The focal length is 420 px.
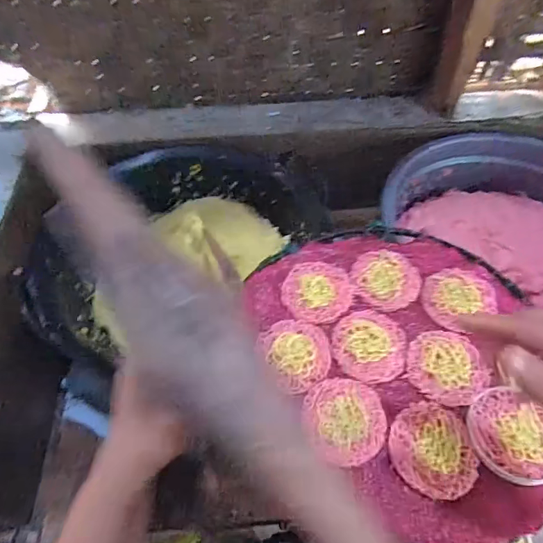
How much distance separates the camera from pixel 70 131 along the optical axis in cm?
82.9

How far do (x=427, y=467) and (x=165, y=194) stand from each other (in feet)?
1.95

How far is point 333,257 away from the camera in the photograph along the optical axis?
51.7cm

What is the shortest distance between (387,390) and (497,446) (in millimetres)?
106

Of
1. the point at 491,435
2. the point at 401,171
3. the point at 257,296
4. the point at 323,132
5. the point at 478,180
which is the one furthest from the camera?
the point at 323,132

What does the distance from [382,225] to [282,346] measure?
22.9cm

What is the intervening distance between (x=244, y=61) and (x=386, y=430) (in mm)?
714

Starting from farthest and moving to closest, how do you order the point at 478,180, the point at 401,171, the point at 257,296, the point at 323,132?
the point at 323,132
the point at 478,180
the point at 401,171
the point at 257,296

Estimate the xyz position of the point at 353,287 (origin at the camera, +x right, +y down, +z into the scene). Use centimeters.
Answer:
(9.6, 1.8, 48.7)

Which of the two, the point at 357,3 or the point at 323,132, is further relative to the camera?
the point at 323,132

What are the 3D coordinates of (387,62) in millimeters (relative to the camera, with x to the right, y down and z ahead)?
(237, -426, 853)

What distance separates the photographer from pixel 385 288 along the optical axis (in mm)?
486

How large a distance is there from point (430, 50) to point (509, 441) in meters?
0.79

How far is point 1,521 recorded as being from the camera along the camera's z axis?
569 mm

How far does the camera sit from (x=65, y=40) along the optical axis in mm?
786

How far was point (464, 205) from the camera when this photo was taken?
2.464ft

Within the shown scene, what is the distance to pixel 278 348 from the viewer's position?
1.445ft

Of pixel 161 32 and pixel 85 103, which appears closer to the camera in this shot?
pixel 161 32

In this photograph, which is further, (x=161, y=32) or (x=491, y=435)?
(x=161, y=32)

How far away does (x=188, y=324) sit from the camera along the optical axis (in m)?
0.21

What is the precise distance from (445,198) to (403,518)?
1.859 feet

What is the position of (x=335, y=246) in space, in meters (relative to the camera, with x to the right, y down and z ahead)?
(0.082, -0.031, 0.532)

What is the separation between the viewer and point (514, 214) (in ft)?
2.38
